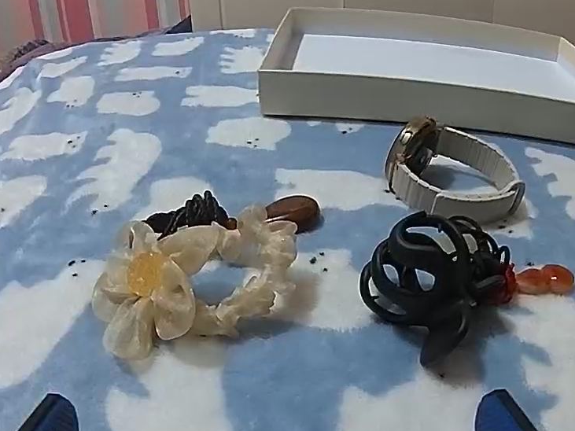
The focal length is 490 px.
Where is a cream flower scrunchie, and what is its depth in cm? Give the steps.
Pixel: (145, 298)
Edges: (188, 227), (203, 335)
Apparent size = √((203 - 188)² + (335 - 227)²) = 109 px
Physical size ≈ 4.4 cm
Distance = focal length × physical size / apparent size = 490 × 4.4 / 109 = 19.8 cm
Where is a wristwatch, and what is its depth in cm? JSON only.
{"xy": [424, 138], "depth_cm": 26.0}
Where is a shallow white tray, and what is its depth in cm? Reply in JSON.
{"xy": [398, 86], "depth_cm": 31.3}
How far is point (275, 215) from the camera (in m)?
0.241
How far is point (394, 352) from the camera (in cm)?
18.3
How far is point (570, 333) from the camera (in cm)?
18.3
